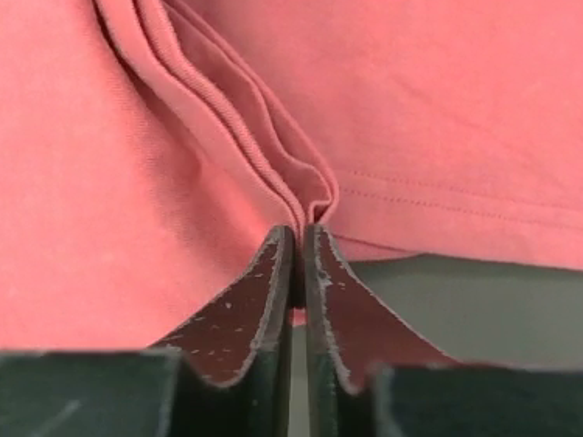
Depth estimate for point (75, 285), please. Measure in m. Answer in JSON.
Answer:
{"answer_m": 0.158}
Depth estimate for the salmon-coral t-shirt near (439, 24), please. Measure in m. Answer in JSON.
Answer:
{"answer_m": 0.200}
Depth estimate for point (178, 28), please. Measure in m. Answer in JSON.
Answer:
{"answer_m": 0.160}
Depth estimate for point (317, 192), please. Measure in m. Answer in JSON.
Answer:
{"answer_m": 0.171}
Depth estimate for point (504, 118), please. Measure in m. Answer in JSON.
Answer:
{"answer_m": 0.201}
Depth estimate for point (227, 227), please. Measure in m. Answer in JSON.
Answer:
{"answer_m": 0.162}
